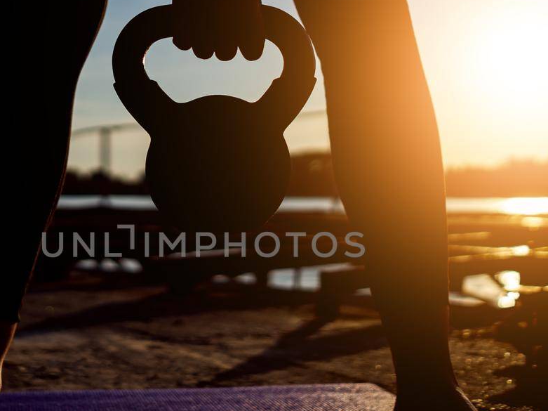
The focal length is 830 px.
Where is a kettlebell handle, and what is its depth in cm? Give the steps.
Pixel: (158, 99)
Edges: (111, 65), (313, 68)
Size in the image = √((313 - 111)² + (68 - 65)²) = 202 px
Real size ≈ 23.1 cm
Depth = focal length · real size / size in the image = 830 · 23.1 / 202 = 94.9 cm
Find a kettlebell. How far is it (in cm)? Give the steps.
Pixel: (215, 131)
Edges: (167, 5), (241, 230)
Size in the image = √((241 - 167)² + (230 - 5)²) = 237 px
Real size ≈ 26.9 cm
Depth = focal length · real size / size in the image = 830 · 26.9 / 237 = 94.2 cm
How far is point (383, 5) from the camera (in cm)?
94.6
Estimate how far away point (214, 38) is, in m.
0.957
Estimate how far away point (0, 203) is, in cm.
92.6
